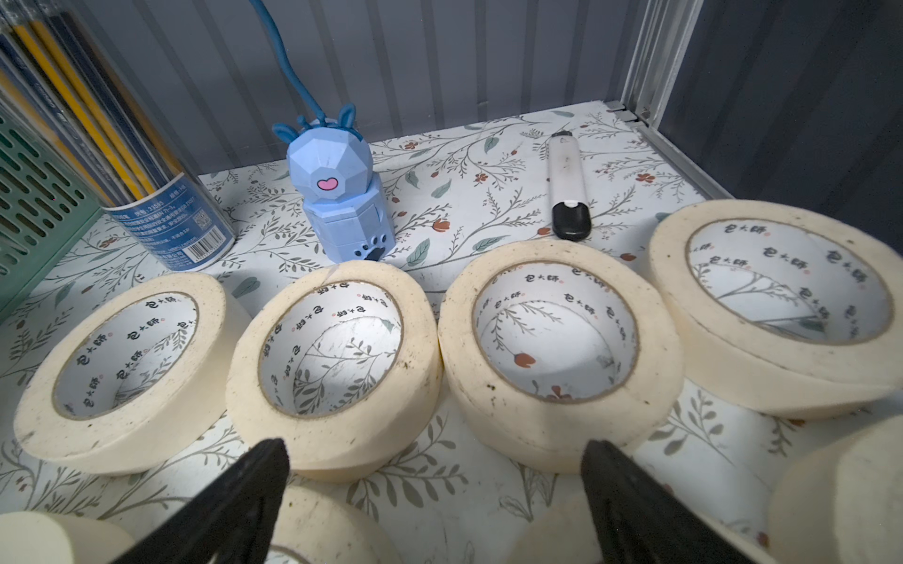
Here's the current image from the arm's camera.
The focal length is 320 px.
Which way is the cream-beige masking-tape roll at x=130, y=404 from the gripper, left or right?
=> Pretty sure it's left.
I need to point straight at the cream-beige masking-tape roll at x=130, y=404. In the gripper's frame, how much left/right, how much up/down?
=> Shift 166 mm to the left and 46 mm down.
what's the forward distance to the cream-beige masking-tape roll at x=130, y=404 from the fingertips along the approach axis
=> I'd say 60 mm.
